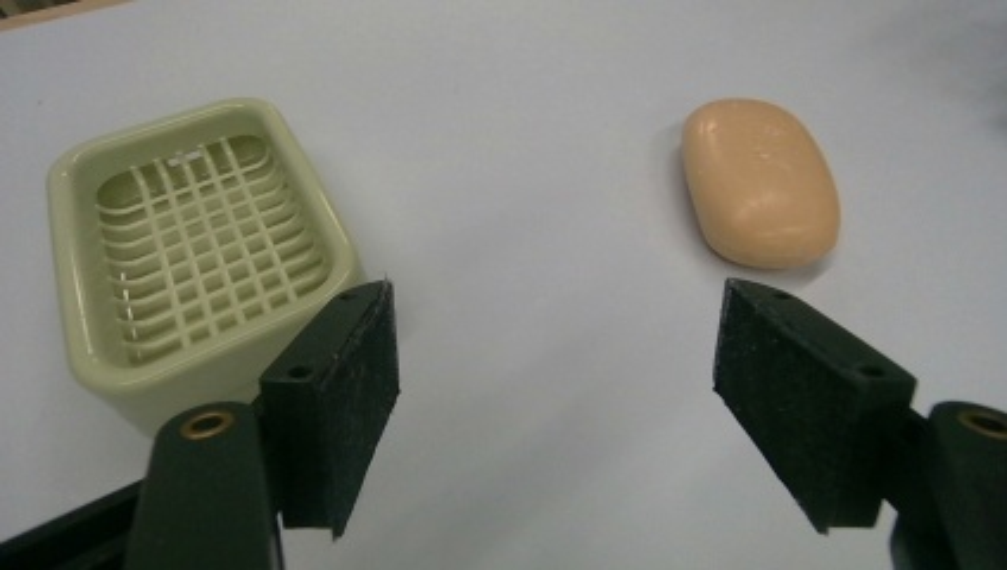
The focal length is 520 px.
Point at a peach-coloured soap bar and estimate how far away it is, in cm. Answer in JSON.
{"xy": [756, 169], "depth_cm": 20.0}
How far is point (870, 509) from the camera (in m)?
0.071
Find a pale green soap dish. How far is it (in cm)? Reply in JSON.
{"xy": [205, 252], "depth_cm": 19.1}
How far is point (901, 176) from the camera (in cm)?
23.5
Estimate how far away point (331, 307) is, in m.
0.090
